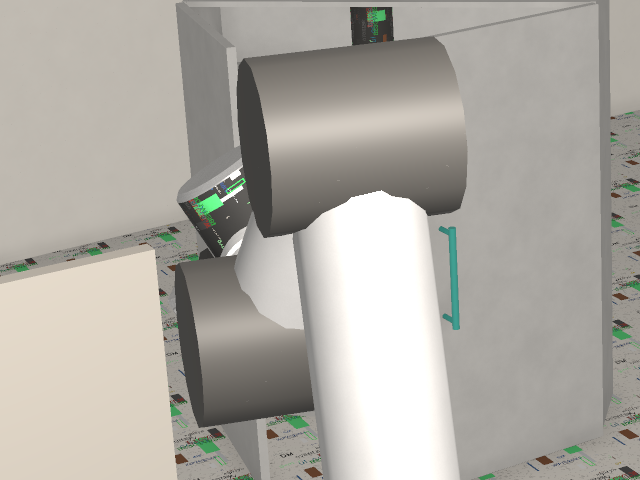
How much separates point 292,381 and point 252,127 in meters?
0.145

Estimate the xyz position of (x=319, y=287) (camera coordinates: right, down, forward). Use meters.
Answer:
(0.000, 0.024, 0.975)

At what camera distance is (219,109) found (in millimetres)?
2762

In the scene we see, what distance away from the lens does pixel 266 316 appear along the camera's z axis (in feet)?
3.352

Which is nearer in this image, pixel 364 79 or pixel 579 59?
pixel 364 79

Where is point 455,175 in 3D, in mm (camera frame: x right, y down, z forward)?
(69, -33, 969)

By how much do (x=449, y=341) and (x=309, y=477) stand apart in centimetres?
33.4

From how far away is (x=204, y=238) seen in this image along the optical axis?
4.366 ft

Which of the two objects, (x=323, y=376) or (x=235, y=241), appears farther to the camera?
(x=235, y=241)

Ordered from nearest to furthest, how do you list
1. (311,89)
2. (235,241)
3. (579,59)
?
(311,89) → (235,241) → (579,59)

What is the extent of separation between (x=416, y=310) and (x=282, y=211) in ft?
0.284

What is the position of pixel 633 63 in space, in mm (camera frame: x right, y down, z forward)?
(766, -431, 4623)

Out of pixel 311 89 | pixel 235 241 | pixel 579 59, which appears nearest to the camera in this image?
pixel 311 89

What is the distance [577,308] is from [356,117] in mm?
2000

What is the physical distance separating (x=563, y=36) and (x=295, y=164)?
1860mm

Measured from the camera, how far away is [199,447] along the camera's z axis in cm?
306.6

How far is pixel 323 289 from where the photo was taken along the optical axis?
973 mm

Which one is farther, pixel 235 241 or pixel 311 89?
pixel 235 241

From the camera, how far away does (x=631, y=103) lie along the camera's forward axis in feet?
15.269

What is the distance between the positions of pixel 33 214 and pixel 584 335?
1429 millimetres

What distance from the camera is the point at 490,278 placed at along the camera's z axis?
280.7 centimetres

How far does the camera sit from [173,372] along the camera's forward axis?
335.2 centimetres

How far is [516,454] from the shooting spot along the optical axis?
9.607 feet
